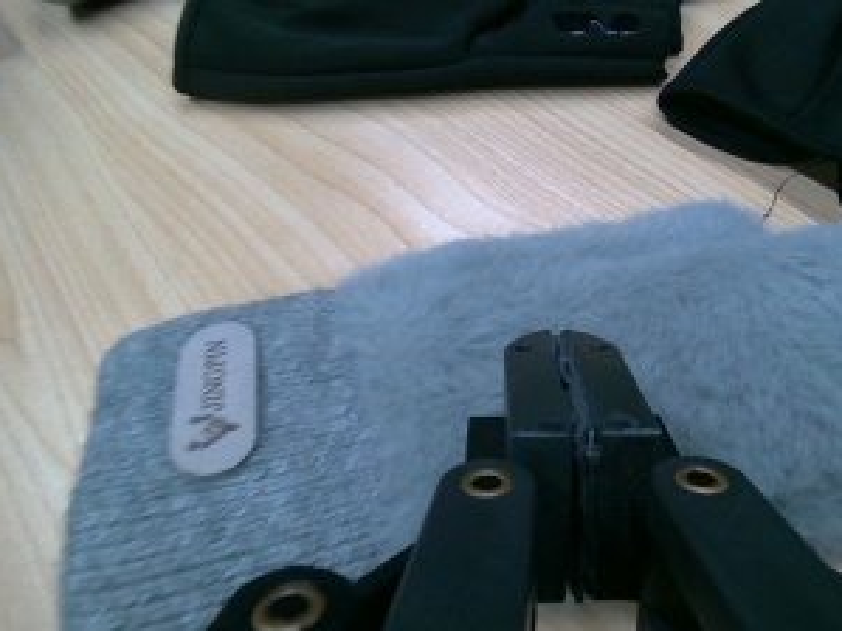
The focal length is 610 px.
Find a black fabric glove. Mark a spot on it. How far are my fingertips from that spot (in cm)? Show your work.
Where the fingertips would meet: pixel (551, 373), depth: about 11.2 cm
Black fabric glove: pixel (266, 49), depth: about 21.6 cm
Forward = object depth - fingertip depth = 21.6 - 11.2 = 10.4 cm
Right of the fingertips: about -9.3 cm
Down from the fingertips: about -10.9 cm
Total distance = sqrt(forward^2 + right^2 + down^2) = sqrt(10.4^2 + (-9.3)^2 + (-10.9)^2) = 17.7 cm
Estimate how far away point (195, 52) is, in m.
0.219
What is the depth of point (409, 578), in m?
0.056
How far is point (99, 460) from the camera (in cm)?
11.9
